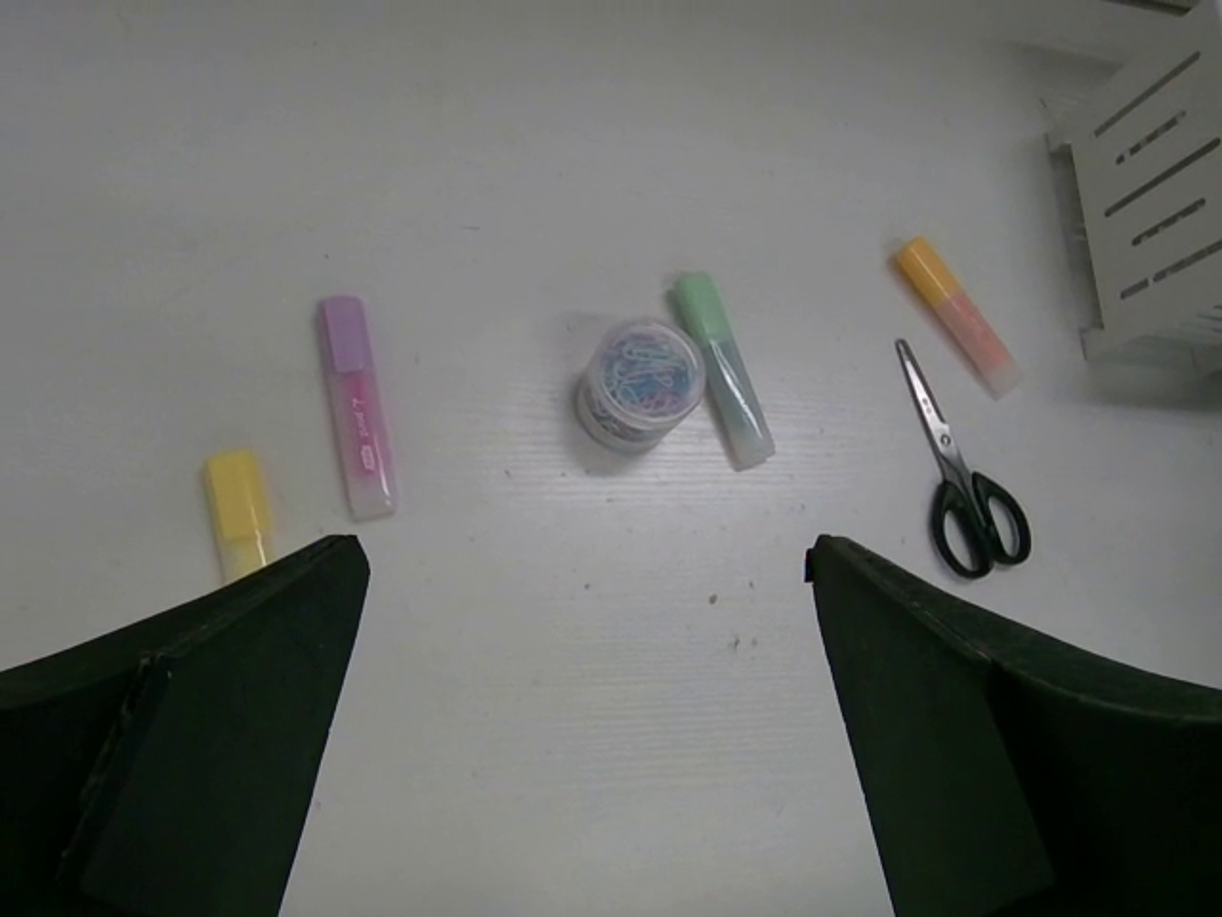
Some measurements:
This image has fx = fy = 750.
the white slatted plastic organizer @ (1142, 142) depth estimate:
48 centimetres.
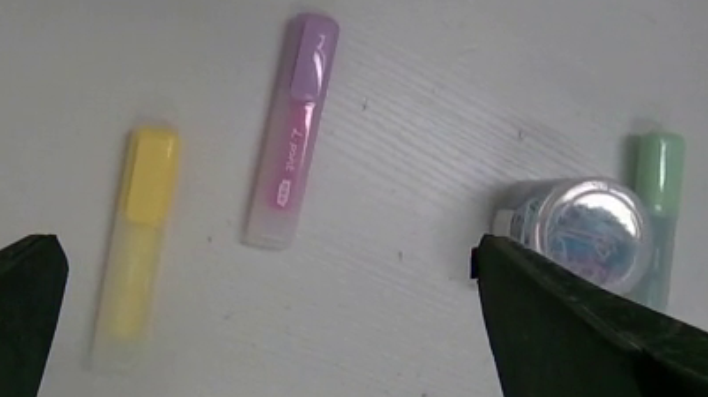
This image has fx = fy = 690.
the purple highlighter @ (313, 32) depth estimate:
34 centimetres.
